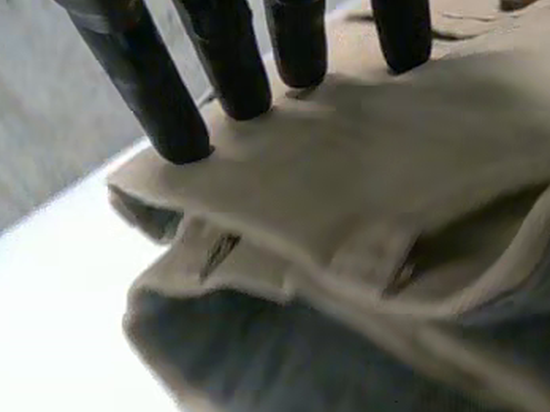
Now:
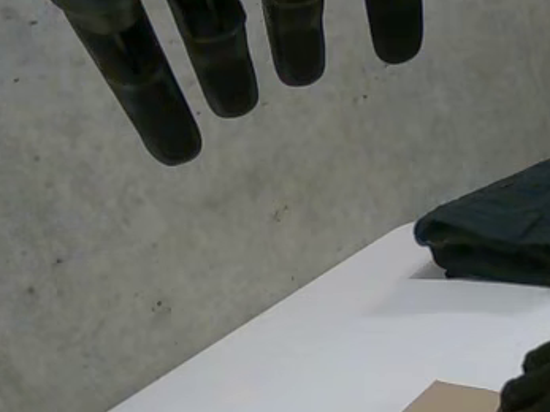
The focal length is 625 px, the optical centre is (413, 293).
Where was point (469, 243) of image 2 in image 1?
out of view
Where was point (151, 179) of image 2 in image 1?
out of view
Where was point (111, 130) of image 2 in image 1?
out of view
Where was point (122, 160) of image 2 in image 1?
out of view
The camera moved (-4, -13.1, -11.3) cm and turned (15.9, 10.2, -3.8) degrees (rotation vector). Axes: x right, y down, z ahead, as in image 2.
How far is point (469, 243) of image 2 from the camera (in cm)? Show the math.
Match in image 1: out of view, so can't triangulate
Estimated depth ≈ 66.0 cm
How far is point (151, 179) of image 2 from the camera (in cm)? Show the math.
Match in image 1: out of view, so can't triangulate
Estimated depth ≈ 71.1 cm
